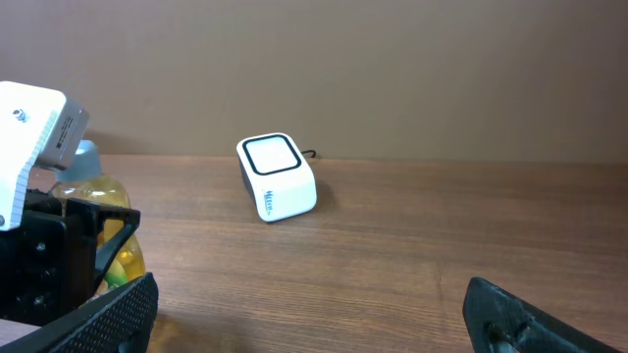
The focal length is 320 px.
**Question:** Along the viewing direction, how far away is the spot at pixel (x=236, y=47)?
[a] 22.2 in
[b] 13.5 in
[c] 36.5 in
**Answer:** [a]

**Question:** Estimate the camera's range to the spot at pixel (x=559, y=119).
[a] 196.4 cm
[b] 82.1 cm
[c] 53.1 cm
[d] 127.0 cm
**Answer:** [c]

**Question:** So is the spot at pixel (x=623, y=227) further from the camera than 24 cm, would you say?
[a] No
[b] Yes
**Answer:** [b]

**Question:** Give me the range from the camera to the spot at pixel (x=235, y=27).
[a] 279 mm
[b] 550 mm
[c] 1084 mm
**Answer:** [b]

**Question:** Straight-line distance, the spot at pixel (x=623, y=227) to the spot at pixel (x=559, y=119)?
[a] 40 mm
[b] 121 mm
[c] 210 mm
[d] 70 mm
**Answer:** [c]

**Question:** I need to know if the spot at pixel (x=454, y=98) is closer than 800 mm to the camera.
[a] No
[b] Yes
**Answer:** [b]

